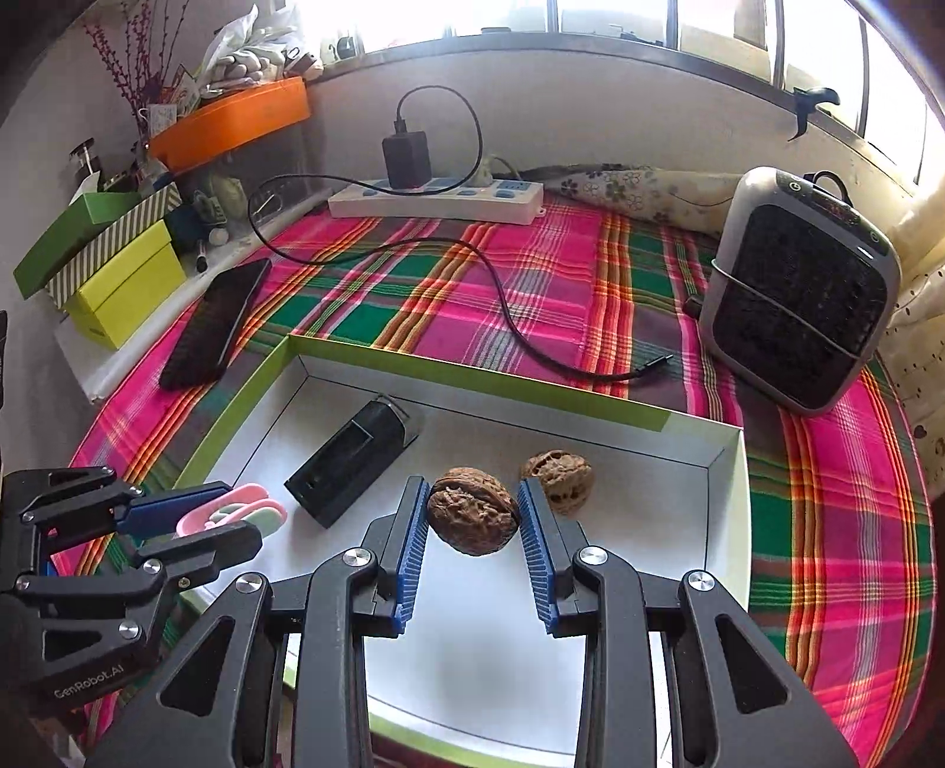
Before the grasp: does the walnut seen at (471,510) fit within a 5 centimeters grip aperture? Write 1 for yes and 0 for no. 1
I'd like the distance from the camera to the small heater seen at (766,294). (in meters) 0.143 meters
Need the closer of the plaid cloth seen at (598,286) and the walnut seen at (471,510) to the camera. the walnut
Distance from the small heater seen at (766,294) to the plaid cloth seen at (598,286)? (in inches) 5.2 inches
